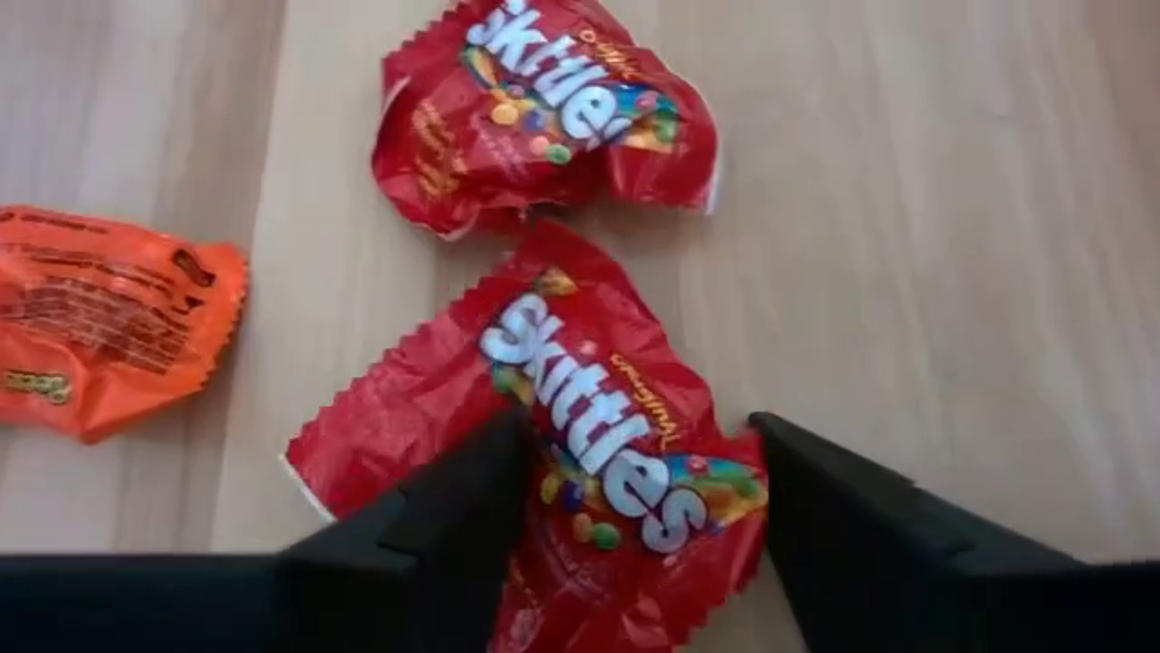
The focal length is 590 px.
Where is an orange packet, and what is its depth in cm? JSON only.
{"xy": [122, 298], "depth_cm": 10.1}
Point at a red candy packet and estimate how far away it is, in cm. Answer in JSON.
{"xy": [541, 115], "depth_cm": 10.0}
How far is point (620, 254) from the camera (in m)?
0.104
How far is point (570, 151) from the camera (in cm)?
9.8
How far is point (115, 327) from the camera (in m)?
0.100
